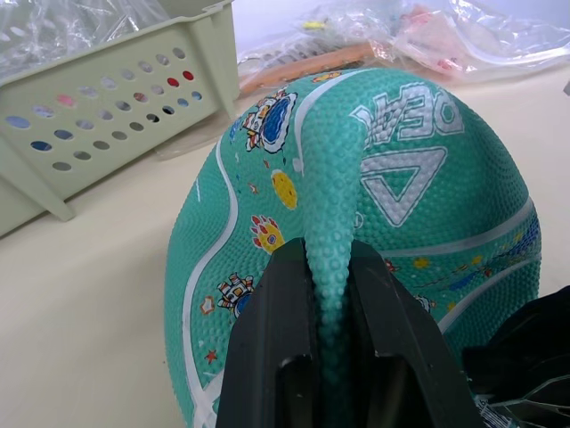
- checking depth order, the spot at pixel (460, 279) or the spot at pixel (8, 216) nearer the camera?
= spot at pixel (460, 279)
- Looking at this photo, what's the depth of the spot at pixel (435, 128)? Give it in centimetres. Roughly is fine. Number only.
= 11
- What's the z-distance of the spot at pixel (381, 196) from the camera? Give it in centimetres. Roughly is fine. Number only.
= 11
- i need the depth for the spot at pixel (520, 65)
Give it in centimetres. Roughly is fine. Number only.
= 46
